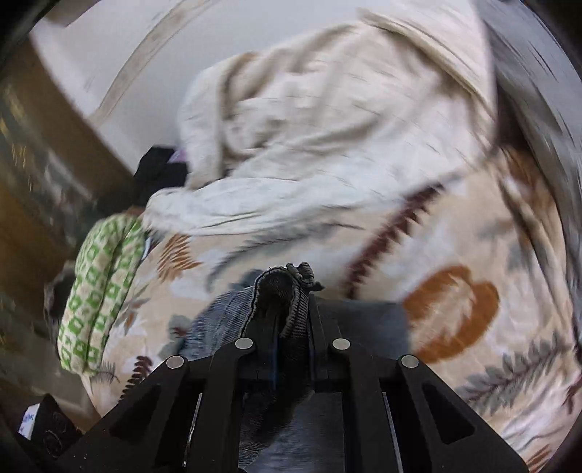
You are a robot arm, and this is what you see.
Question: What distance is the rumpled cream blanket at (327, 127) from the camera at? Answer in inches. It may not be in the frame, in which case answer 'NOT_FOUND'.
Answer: 12.7

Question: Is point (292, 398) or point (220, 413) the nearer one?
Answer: point (220, 413)

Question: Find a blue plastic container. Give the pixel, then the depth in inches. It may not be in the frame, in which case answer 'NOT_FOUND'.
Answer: NOT_FOUND

